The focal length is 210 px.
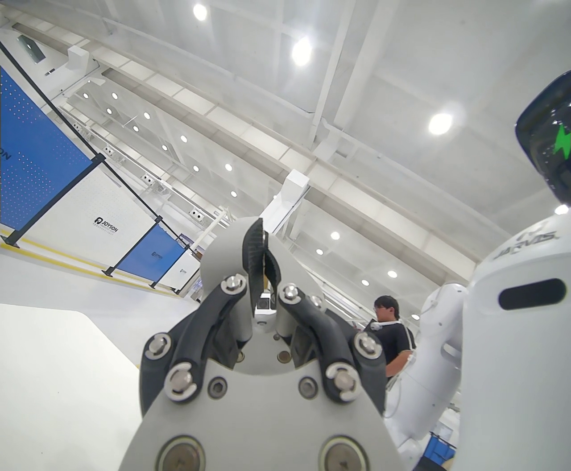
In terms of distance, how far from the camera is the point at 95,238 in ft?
7.913

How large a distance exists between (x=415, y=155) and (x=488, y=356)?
15.408 feet

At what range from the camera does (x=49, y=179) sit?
172.2 centimetres

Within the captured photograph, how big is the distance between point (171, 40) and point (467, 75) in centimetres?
642.9

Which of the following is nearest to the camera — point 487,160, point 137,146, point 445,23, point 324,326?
point 324,326

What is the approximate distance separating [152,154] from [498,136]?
897.5cm

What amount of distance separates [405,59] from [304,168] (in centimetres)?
272.1

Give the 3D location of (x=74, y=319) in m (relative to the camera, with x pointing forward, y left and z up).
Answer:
(0.493, 0.481, -0.199)

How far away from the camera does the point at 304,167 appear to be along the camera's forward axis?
16.956 feet

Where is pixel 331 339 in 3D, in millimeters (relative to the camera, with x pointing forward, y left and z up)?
(79, -23, -38)

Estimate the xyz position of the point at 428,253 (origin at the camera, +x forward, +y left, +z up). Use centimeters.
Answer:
(457.6, -348.6, -33.2)

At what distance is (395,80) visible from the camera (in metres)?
3.118

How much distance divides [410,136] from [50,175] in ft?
16.348

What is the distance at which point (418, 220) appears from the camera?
15.712 ft

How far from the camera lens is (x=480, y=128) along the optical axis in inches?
115.39

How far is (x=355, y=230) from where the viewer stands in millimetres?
5407

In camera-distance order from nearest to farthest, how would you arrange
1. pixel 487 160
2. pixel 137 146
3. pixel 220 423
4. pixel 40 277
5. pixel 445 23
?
pixel 220 423
pixel 40 277
pixel 445 23
pixel 487 160
pixel 137 146

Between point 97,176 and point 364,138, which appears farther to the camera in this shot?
point 364,138

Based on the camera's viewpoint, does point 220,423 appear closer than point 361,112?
Yes

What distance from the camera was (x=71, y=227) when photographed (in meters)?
2.102

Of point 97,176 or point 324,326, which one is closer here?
point 324,326

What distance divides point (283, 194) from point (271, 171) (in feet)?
3.546

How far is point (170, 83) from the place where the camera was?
232.09 inches
